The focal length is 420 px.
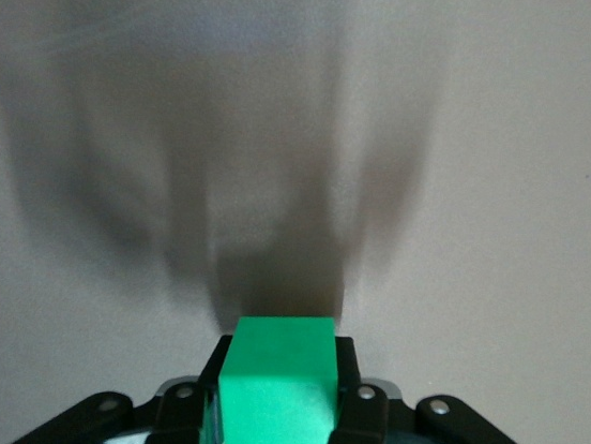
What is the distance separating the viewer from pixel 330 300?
0.164 metres

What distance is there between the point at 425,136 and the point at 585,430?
0.569 feet

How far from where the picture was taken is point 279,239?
0.504 ft

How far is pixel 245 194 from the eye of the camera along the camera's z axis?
14.6 cm

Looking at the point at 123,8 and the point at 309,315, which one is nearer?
the point at 123,8

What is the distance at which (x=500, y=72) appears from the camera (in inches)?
5.15

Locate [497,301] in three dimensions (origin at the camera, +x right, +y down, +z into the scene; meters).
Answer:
(0.083, 0.033, 0.167)

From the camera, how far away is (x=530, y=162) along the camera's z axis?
14.3 centimetres

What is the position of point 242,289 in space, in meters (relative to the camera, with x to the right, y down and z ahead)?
(-0.020, 0.026, 0.161)

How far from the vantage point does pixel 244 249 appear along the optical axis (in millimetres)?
155

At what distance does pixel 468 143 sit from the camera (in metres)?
0.140

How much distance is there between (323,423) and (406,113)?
99 millimetres

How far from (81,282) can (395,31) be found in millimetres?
141

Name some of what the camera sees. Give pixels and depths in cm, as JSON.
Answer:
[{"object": "green cube", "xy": [279, 405], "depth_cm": 11.7}]

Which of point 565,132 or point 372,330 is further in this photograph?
point 372,330

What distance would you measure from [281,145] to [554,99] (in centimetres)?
9.3

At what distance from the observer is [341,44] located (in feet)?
0.415

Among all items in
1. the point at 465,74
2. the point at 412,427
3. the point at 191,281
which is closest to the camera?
the point at 412,427
